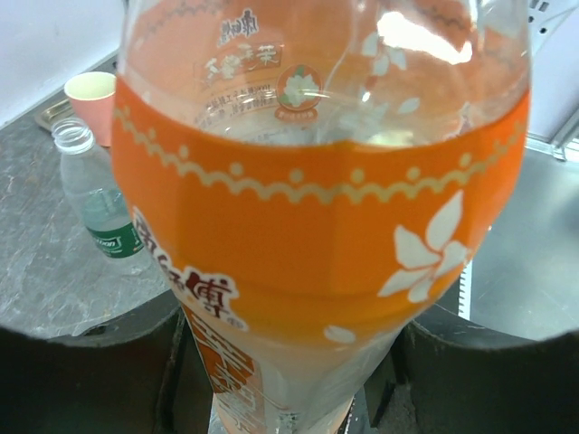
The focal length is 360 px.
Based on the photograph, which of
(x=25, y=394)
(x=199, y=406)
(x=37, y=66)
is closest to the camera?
(x=25, y=394)

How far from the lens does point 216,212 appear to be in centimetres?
5.2

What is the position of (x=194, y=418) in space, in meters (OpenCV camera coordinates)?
(-0.027, 0.055, 0.096)

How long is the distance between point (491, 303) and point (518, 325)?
4.3 centimetres

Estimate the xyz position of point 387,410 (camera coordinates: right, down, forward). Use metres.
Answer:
(0.024, 0.049, 0.090)

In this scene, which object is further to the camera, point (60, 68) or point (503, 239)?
point (60, 68)

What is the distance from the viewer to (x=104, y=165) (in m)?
0.35

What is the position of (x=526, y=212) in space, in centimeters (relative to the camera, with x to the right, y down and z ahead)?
(41.3, -1.2, 62.6)

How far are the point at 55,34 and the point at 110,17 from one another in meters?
0.16

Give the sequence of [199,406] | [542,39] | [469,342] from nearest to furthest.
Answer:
[469,342] < [199,406] < [542,39]

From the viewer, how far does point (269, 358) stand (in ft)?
0.23

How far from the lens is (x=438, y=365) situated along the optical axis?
0.06 m

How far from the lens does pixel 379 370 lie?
0.312 feet

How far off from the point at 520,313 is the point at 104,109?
2.290 feet

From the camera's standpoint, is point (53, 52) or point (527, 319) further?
point (53, 52)

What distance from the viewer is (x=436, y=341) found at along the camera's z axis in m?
0.07

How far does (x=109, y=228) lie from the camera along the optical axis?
38.8 centimetres

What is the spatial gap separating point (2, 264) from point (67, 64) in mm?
500

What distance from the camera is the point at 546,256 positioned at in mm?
566

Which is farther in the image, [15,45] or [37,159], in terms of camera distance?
[15,45]

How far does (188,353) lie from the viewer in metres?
0.09

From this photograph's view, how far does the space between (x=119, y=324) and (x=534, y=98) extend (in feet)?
2.81

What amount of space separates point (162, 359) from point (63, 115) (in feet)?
2.50
